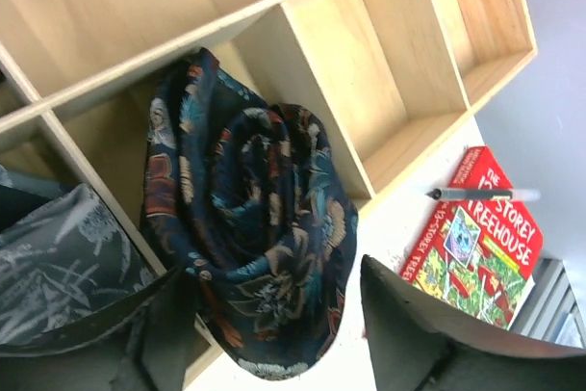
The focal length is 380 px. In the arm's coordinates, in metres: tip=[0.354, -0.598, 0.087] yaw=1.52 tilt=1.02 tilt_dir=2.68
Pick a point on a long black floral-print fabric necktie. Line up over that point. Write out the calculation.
Long black floral-print fabric necktie: pixel (249, 208)
Where the gripper would land: (279, 267)
Offset right in the picture ≈ -0.016 m
Offset up in the picture ≈ 0.023 m
Picture right, in the arm's axes = (cos(yaw), sin(yaw)) = (cos(1.52), sin(1.52)) = (0.051, 0.999)
Picture up, in the arm's axes = (-sin(yaw), cos(yaw)) = (-0.999, 0.051)
Move = offset right · picture right + offset up · picture up = -0.016 · (0.051, 0.999) + 0.023 · (-0.999, 0.051) = (-0.024, -0.015) m
New position = tip + move = (0.354, -0.598) + (-0.024, -0.015) = (0.330, -0.613) m
Distance to move = √((-0.024)² + (-0.015)²) = 0.028 m
Lined up before moving (within 0.02 m)? 0.028 ≥ 0.02, so no
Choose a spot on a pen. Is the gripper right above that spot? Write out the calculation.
Pen: pixel (445, 195)
Where the gripper would land: (279, 267)
Offset right in the picture ≈ 0.176 m
Offset up in the picture ≈ 0.040 m
Picture right, in the arm's axes = (cos(yaw), sin(yaw)) = (cos(1.52), sin(1.52)) = (0.051, 0.999)
Picture up, in the arm's axes = (-sin(yaw), cos(yaw)) = (-0.999, 0.051)
Move = offset right · picture right + offset up · picture up = 0.176 · (0.051, 0.999) + 0.040 · (-0.999, 0.051) = (-0.031, 0.178) m
New position = tip + move = (0.354, -0.598) + (-0.031, 0.178) = (0.323, -0.420) m
Distance to move = √((-0.031)² + 0.178²) = 0.181 m
Lined up (within 0.02 m)? 0.181 ≥ 0.02, so no
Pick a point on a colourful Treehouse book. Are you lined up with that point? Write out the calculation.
Colourful Treehouse book: pixel (473, 256)
Where the gripper would land: (279, 267)
Offset right in the picture ≈ 0.226 m
Offset up in the picture ≈ -0.009 m, after correcting for the viewing angle (in raw pixels, the point is above the landing spot)
Picture right, in the arm's axes = (cos(yaw), sin(yaw)) = (cos(1.52), sin(1.52)) = (0.051, 0.999)
Picture up, in the arm's axes = (-sin(yaw), cos(yaw)) = (-0.999, 0.051)
Move = offset right · picture right + offset up · picture up = 0.226 · (0.051, 0.999) + (-0.009) · (-0.999, 0.051) = (0.021, 0.225) m
New position = tip + move = (0.354, -0.598) + (0.021, 0.225) = (0.375, -0.373) m
Distance to move = √(0.021² + 0.225²) = 0.226 m
Lined up (within 0.02 m)? 0.226 ≥ 0.02, so no
